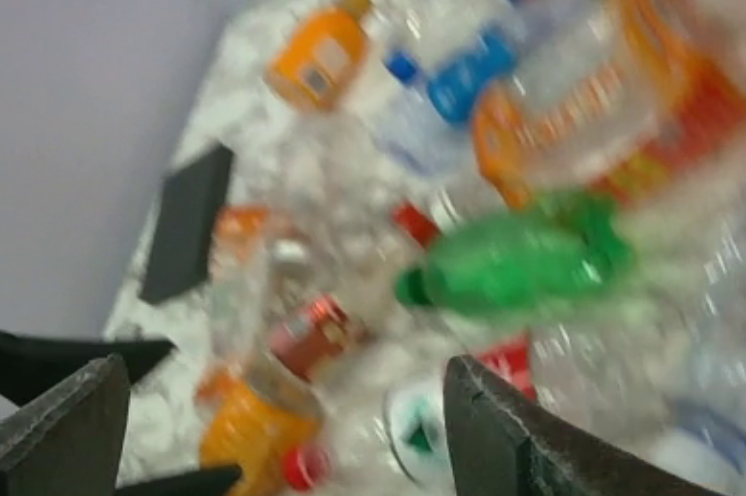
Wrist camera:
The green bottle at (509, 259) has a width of 5cm.
